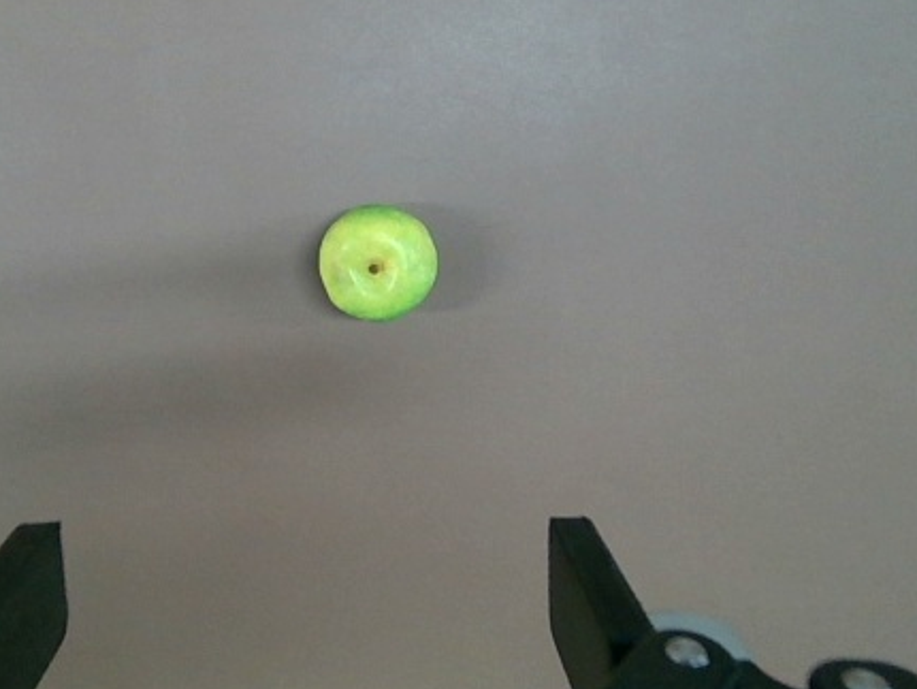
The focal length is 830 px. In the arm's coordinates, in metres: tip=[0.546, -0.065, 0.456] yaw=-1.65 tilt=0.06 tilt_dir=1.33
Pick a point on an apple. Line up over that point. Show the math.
Apple: at (378, 254)
Where the gripper would land: (373, 262)
Gap right in the image ≈ 0.004 m
Gap up in the image ≈ 0.004 m
Image right, in the arm's axes = (cos(yaw), sin(yaw)) = (cos(-1.65), sin(-1.65)) = (-0.079, -0.997)
Image up, in the arm's axes = (-sin(yaw), cos(yaw)) = (0.997, -0.079)
Move = gap right × image right + gap up × image up = 0.004 × (-0.079, -0.997) + 0.004 × (0.997, -0.079) = (0.004, -0.004) m
New position = tip + move = (0.546, -0.065) + (0.004, -0.004) = (0.550, -0.069) m
Distance to move = √(0.004² + (-0.004)²) = 0.006 m
Lined up before the move (within 0.02 m)? 0.006 < 0.02, so yes
